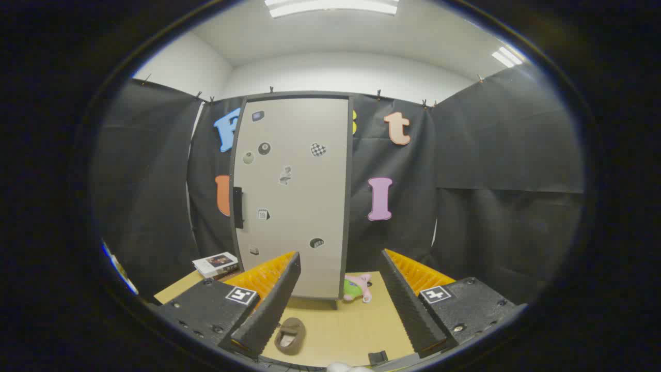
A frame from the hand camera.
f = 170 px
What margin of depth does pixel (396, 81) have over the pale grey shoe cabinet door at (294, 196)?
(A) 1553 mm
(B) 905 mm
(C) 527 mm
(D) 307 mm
C

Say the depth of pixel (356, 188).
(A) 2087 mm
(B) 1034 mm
B

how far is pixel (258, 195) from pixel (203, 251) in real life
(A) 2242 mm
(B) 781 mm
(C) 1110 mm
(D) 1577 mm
C

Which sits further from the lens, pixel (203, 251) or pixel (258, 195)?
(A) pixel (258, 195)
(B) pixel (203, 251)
B

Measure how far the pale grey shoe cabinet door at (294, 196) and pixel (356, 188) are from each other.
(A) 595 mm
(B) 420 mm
A

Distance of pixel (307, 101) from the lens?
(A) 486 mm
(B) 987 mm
A

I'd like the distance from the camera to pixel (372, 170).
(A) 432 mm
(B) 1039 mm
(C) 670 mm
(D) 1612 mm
B

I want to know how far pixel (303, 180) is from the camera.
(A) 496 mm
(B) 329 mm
A

